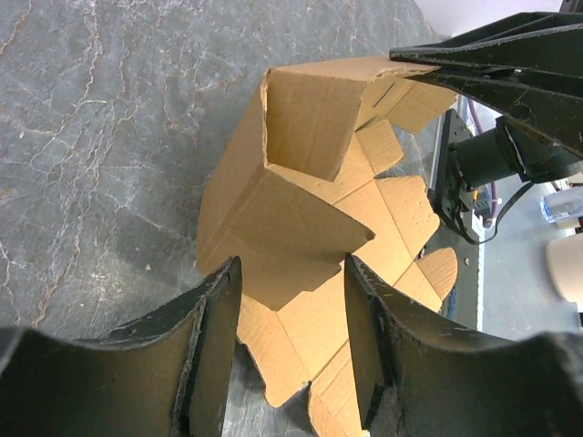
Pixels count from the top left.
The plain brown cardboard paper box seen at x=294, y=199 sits 0.03 meters from the gripper's fingertips.
